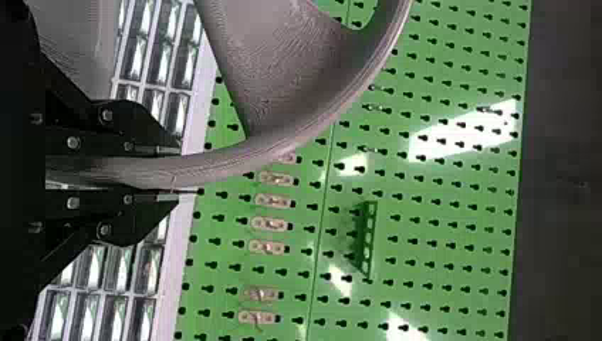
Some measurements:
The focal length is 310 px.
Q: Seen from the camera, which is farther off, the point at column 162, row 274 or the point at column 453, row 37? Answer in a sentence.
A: Measured from the camera, the farther of the point at column 162, row 274 and the point at column 453, row 37 is the point at column 453, row 37.
